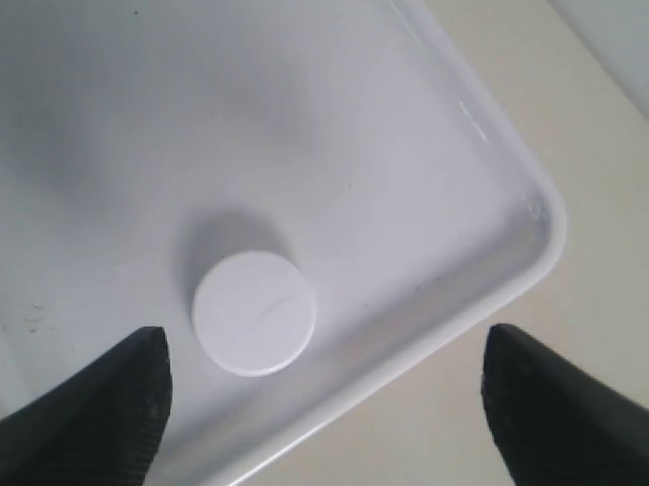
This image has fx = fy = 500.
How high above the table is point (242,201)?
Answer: 0 mm
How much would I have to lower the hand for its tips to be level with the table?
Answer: 54 mm
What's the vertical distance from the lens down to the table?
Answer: 176 mm
